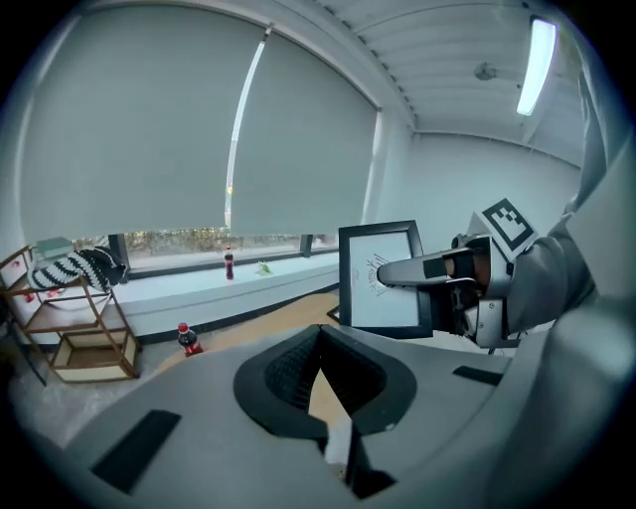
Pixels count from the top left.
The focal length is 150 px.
Between the point at (377,184) and the point at (251,240), the one more in the foreground is the point at (251,240).
The nearer to the camera, of the point at (388,219) and the point at (380,157), is the point at (380,157).
The point at (329,170) is at a depth of 1.56 m.
Seen from the camera, the point at (399,201) lies at a depth of 2.67 m.
